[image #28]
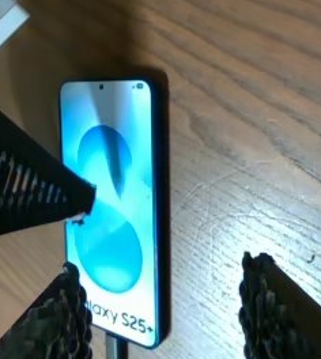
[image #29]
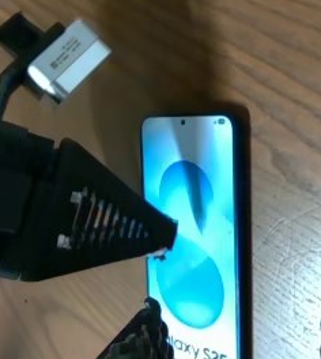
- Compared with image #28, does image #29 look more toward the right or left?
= left
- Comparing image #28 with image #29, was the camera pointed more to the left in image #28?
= no
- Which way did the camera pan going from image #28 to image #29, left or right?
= left
